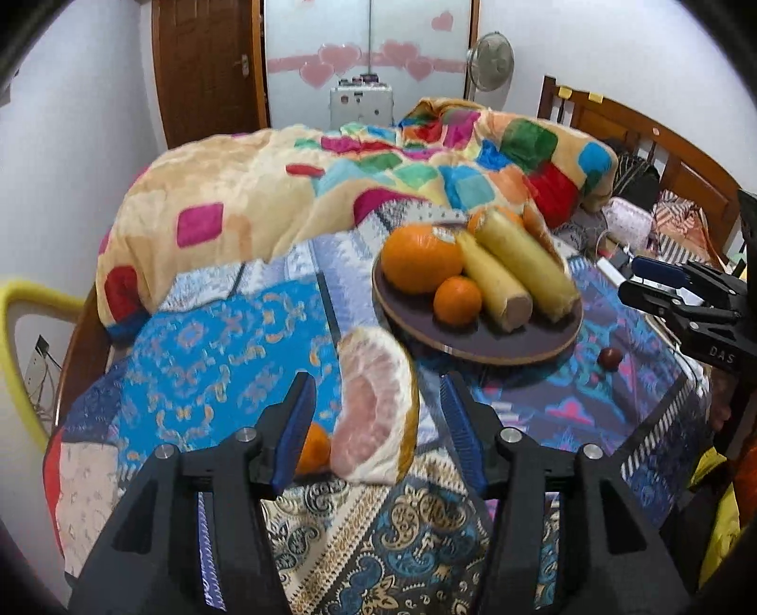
How much distance separates the camera from the small orange @ (458, 300)? A rough figure will do.
Answer: Approximately 0.20 m.
Can I get the width of the small orange @ (458, 300)? A rough figure will do.
Answer: Something like 0.04 m.
When you look at this picture and think about how far things are from the camera, which would you say is nearer, the colourful blanket @ (242, 197) or the dark round plate?
Answer: I'd say the dark round plate.
